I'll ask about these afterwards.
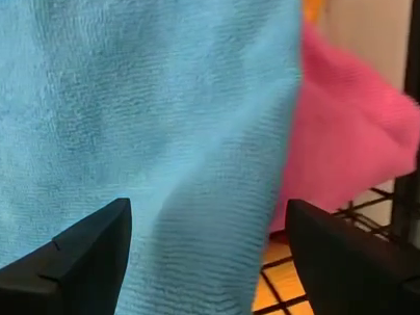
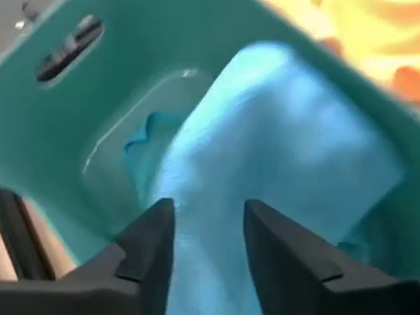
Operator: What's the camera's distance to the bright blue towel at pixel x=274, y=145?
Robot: Around 6.3 inches.
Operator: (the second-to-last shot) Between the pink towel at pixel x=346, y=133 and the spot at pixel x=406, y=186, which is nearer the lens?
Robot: The pink towel at pixel x=346, y=133.
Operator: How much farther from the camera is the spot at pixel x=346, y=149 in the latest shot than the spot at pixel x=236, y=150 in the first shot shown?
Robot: 1.8 inches.
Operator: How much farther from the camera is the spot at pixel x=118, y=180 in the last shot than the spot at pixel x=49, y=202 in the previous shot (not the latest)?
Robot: 5.6 inches.
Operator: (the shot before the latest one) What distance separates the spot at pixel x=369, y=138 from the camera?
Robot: Around 6.5 inches.
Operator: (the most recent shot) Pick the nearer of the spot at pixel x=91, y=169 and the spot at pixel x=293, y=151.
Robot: The spot at pixel x=293, y=151.
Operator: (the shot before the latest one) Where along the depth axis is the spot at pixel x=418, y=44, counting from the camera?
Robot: Around 8.4 inches.
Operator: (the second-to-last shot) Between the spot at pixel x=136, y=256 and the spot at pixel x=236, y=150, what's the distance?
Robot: Around 2.0 inches.
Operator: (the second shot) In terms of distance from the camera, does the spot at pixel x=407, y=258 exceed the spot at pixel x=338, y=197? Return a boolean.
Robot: True
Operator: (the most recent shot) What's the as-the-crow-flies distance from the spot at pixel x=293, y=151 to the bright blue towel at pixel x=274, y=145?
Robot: Around 0.4 inches.
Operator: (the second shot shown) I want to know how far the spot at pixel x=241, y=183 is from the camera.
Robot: Around 6.2 inches.
